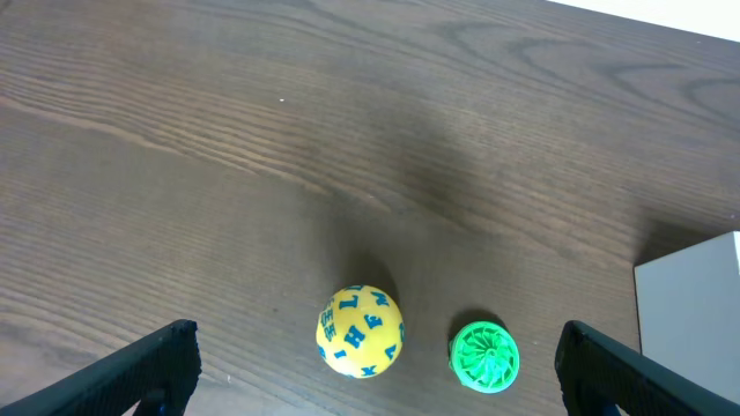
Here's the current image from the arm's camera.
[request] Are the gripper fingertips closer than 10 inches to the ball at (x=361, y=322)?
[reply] Yes
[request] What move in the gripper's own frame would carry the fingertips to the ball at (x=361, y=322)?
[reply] Left by 0.3 inches, down by 4.3 inches and forward by 4.9 inches
